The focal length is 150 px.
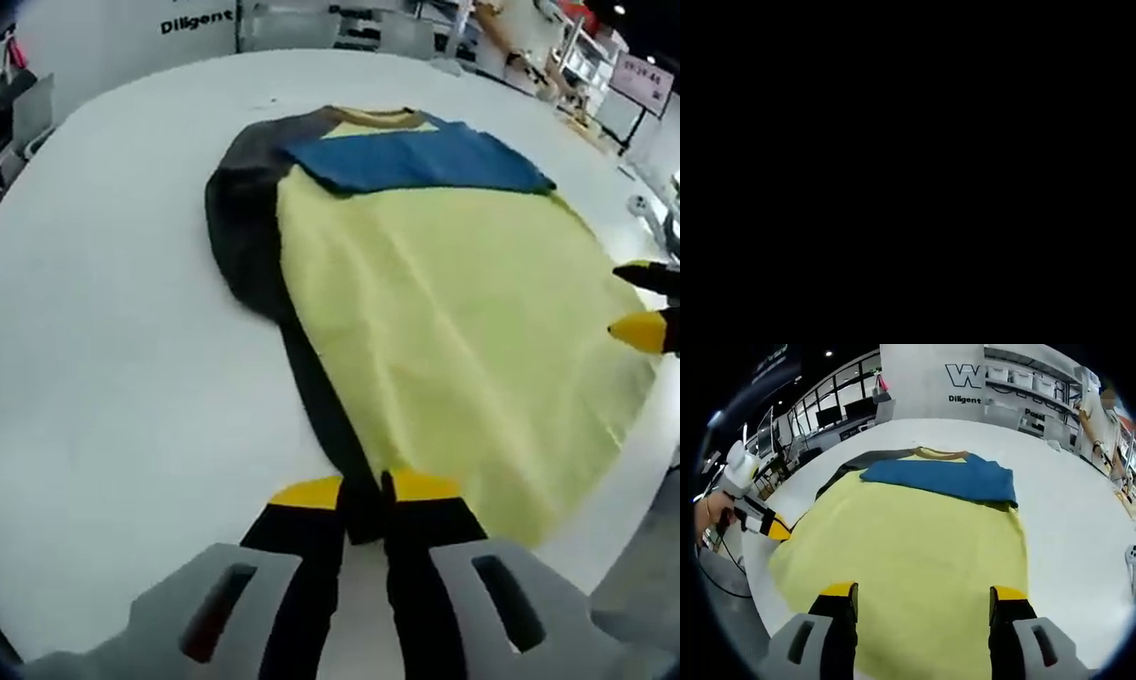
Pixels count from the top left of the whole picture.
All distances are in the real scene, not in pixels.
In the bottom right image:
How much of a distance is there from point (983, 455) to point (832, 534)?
1.233 ft

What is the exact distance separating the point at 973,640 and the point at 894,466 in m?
0.322

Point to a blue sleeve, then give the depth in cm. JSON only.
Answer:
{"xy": [947, 477], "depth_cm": 25.3}

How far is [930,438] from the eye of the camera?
46.3 cm

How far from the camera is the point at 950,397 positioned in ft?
5.814

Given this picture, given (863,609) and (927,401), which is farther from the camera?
(927,401)

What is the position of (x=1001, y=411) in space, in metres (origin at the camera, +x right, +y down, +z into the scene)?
(0.949, -1.266, 1.189)

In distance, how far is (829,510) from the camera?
8.84 inches

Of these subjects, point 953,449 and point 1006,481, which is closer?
point 1006,481

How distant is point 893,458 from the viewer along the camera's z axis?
1.115ft

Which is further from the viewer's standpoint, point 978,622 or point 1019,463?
point 1019,463

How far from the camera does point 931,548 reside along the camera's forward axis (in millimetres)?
162

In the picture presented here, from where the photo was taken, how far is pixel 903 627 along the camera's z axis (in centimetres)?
10.6

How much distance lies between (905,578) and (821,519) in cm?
17.7

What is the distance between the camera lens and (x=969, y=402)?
1.735 m

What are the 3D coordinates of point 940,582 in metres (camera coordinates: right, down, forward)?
(0.020, 0.061, 0.134)

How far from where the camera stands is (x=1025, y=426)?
1.227 metres

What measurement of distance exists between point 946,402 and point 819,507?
259.2 centimetres
